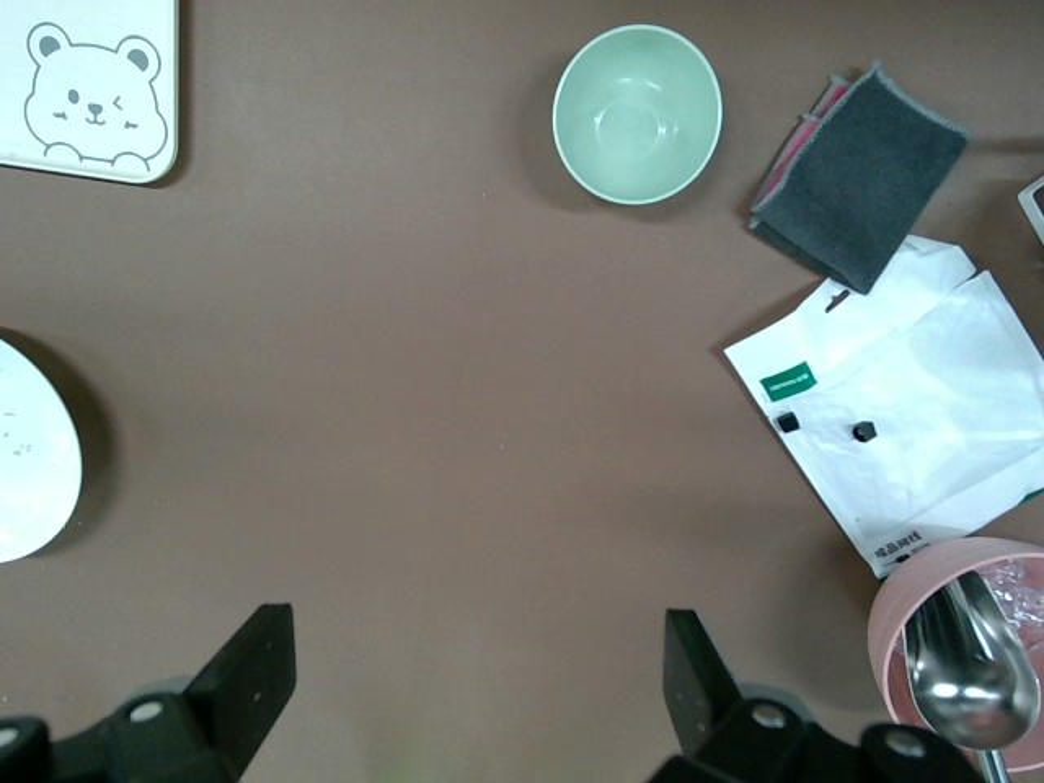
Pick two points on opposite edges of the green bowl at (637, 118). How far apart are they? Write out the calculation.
Actual size ~ 12.0 cm
Edges: (553, 115), (721, 115)
Size in the image = 721 - 553 = 168 px
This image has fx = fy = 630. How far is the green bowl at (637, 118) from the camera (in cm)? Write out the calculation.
Distance = focal length * actual size / size in the image = 630 * 12.0 / 168 = 45.0 cm
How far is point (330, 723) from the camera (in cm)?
63.9
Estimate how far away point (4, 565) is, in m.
0.609
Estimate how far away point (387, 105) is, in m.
0.501
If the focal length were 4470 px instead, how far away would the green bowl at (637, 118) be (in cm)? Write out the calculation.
Distance = focal length * actual size / size in the image = 4470 * 12.0 / 168 = 319.3 cm
